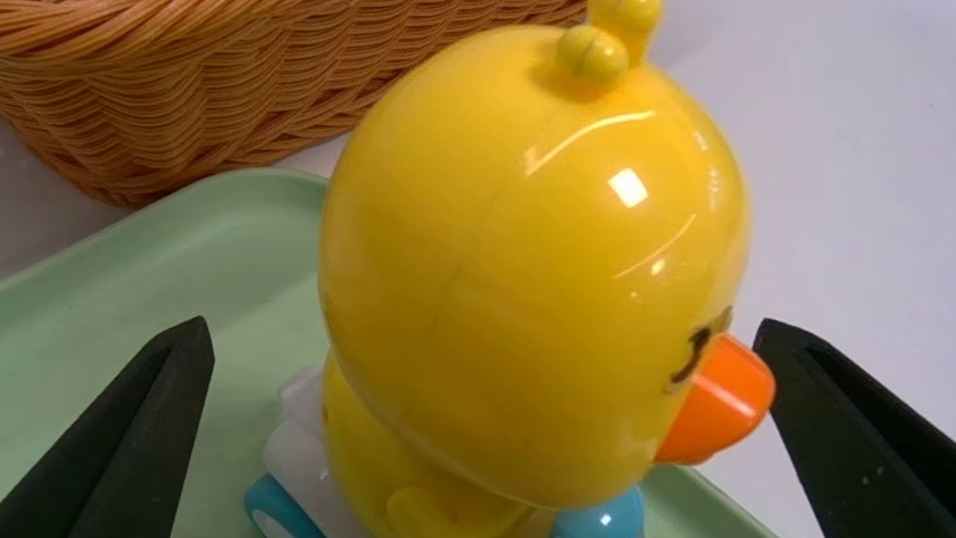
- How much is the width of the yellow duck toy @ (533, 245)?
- 5.4 centimetres
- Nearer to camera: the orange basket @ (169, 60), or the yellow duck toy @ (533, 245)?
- the yellow duck toy
